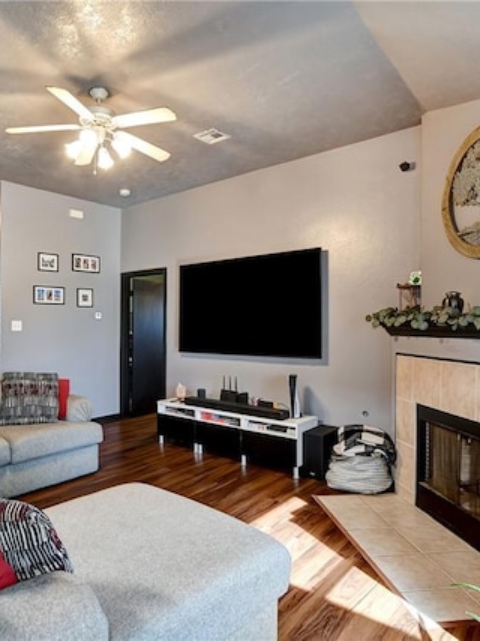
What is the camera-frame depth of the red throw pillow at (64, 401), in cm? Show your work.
Edge pixels: (63, 377), (63, 420)
True size across the view ≈ 35.3 cm
Size in pixels = 420 - 377 = 43 px
Focal length ≈ 430 px
Distance from the camera = focal length * true size / size in pixels = 430 * 35.3 / 43 = 353.0 cm
